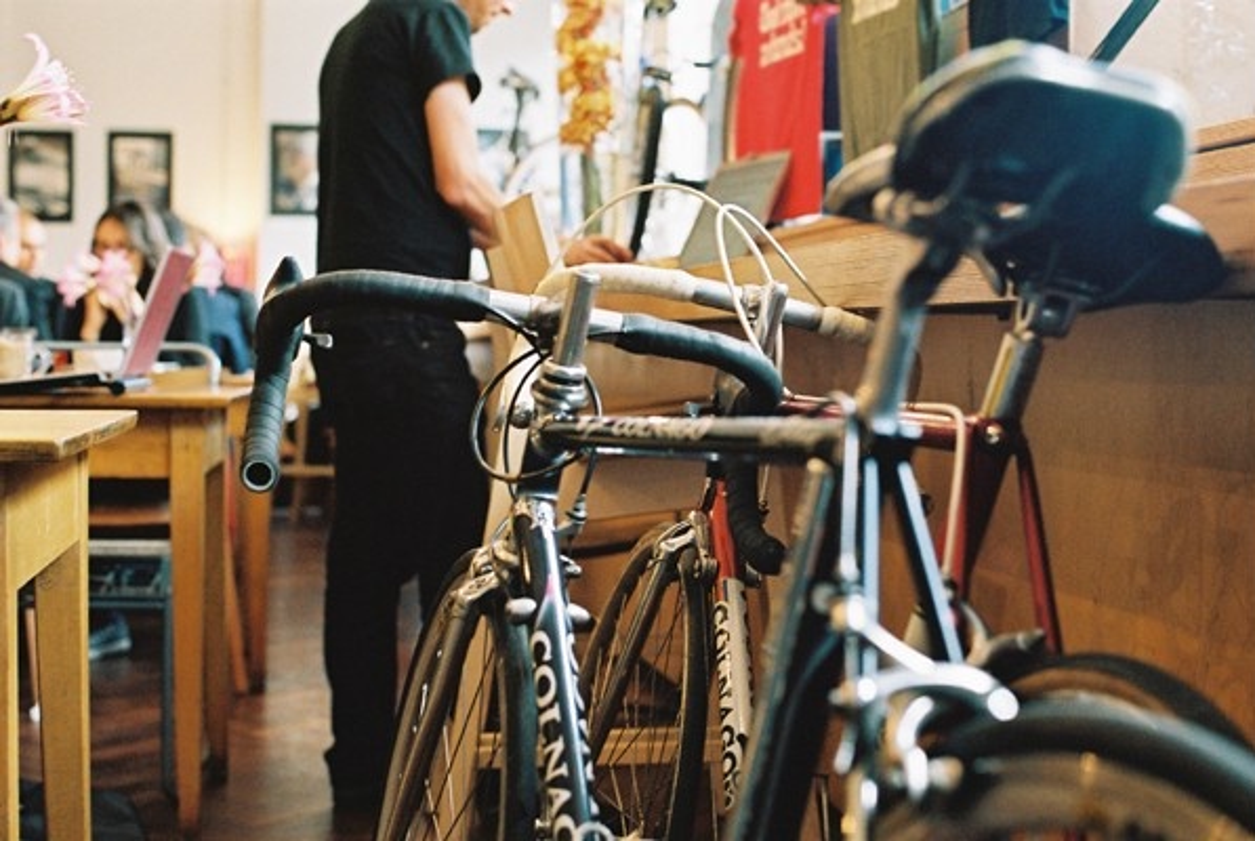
The estimated depth of the open laptop seen at (741,192) from the camera is 3.52 meters.
The z-distance from the camera to the spot at (1138,171) is 1.63 meters.
Between the spot at (682,343) and the spot at (444,64), the one closer to the camera is the spot at (682,343).
The distance from the camera to the bicycle handlebar seen at (455,308) is 1.96 meters.
